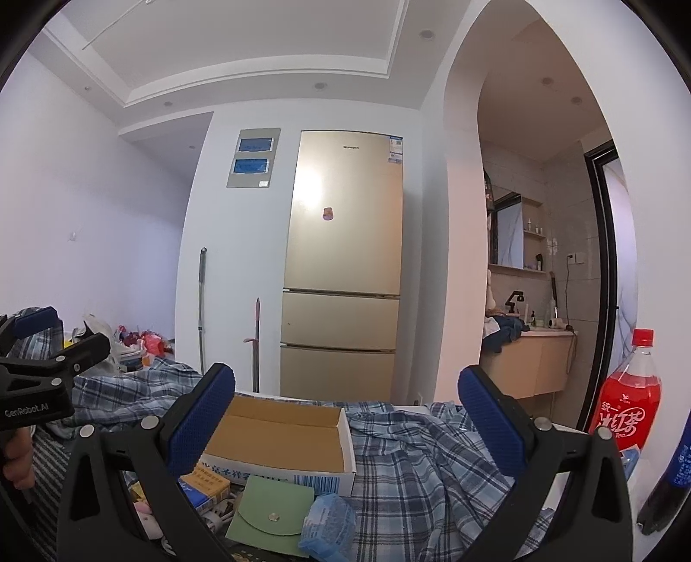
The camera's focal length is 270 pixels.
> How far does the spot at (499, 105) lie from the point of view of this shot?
About 128 cm
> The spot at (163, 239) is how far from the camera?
About 290 cm
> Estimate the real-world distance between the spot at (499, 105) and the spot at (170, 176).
About 378 cm
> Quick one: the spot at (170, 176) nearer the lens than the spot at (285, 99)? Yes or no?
No
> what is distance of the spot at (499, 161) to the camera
About 172 cm
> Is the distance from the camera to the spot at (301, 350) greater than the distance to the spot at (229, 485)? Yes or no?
Yes
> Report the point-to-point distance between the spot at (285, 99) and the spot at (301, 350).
About 190 cm
